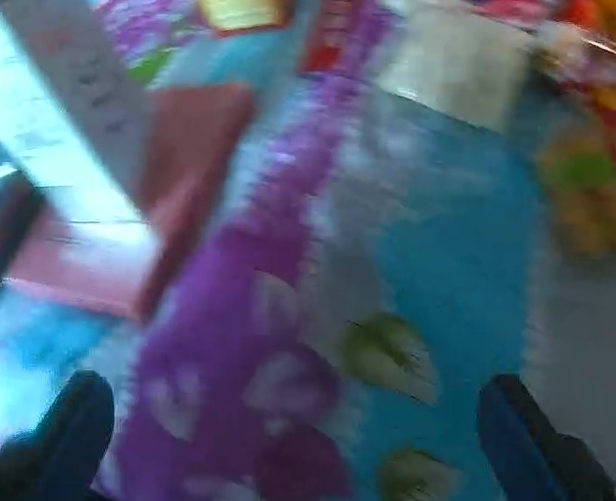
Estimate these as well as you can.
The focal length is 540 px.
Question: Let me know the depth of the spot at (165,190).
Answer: Its depth is about 316 mm.

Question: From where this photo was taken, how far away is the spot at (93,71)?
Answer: The depth is 258 mm.

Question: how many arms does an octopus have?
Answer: Eight arms

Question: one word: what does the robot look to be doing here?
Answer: Reaching

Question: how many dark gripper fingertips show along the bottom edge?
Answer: Two

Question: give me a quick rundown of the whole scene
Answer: A blurry view down onto a surface covered with a purple, blue and grey cloth with a leaf pattern. A flat reddish-pink item with a pale box-like object over it is on the left, and colorful packets and a whitish square item are along the top and right. Two dark gripper fingertips poke in at the bottom corners.

